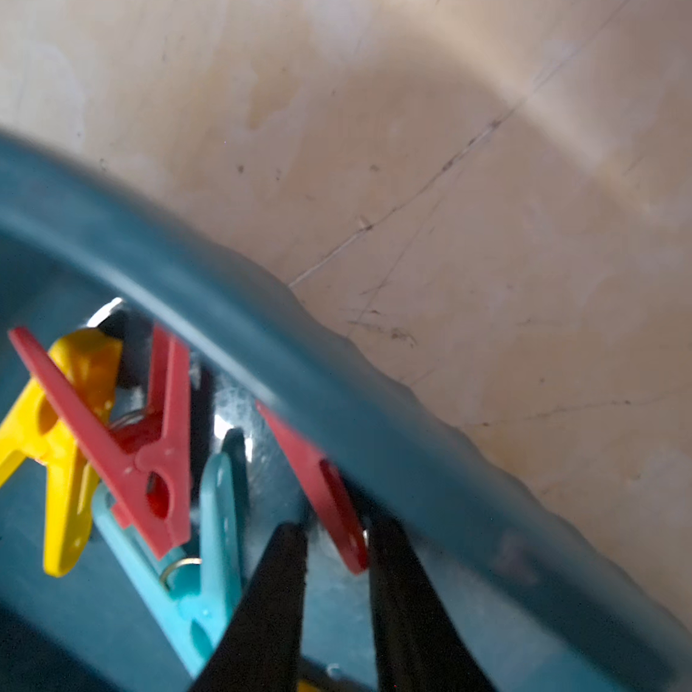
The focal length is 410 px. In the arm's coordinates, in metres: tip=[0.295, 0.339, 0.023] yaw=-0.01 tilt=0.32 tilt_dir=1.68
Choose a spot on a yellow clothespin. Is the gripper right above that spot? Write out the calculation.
Yellow clothespin: at (60, 442)
Going straight down, the gripper lands at: (332, 555)
Offset right in the image ≈ -0.059 m
Offset up in the image ≈ 0.026 m
Image right, in the arm's axes = (cos(yaw), sin(yaw)) = (cos(-0.01), sin(-0.01)) = (1.000, -0.010)
Image up, in the arm's axes = (-sin(yaw), cos(yaw)) = (0.010, 1.000)
Move = offset right × image right + offset up × image up = -0.059 × (1.000, -0.010) + 0.026 × (0.010, 1.000) = (-0.059, 0.027) m
New position = tip + move = (0.295, 0.339) + (-0.059, 0.027) = (0.236, 0.366) m
Distance to move = √((-0.059)² + 0.027²) = 0.065 m
Lined up (within 0.02 m)? 0.065 ≥ 0.02, so no
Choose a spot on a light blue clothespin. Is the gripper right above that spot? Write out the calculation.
Light blue clothespin: at (216, 531)
Going straight down, the gripper lands at: (332, 555)
Offset right in the image ≈ -0.027 m
Offset up in the image ≈ 0.005 m
Image right, in the arm's axes = (cos(yaw), sin(yaw)) = (cos(-0.01), sin(-0.01)) = (1.000, -0.010)
Image up, in the arm's axes = (-sin(yaw), cos(yaw)) = (0.010, 1.000)
Move = offset right × image right + offset up × image up = -0.027 × (1.000, -0.010) + 0.005 × (0.010, 1.000) = (-0.027, 0.005) m
New position = tip + move = (0.295, 0.339) + (-0.027, 0.005) = (0.268, 0.344) m
Distance to move = √((-0.027)² + 0.005²) = 0.027 m
Lined up (within 0.02 m)? 0.027 ≥ 0.02, so no
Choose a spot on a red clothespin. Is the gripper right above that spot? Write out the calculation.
Red clothespin: at (329, 500)
Going straight down, the gripper lands at: (332, 555)
Offset right in the image ≈ 0.000 m
Offset up in the image ≈ 0.016 m
Image right, in the arm's axes = (cos(yaw), sin(yaw)) = (cos(-0.01), sin(-0.01)) = (1.000, -0.010)
Image up, in the arm's axes = (-sin(yaw), cos(yaw)) = (0.010, 1.000)
Move = offset right × image right + offset up × image up = 0.000 × (1.000, -0.010) + 0.016 × (0.010, 1.000) = (0.000, 0.016) m
New position = tip + move = (0.295, 0.339) + (0.000, 0.016) = (0.295, 0.355) m
Distance to move = √(0.000² + 0.016²) = 0.016 m
Lined up (within 0.02 m)? 0.016 < 0.02, so yes
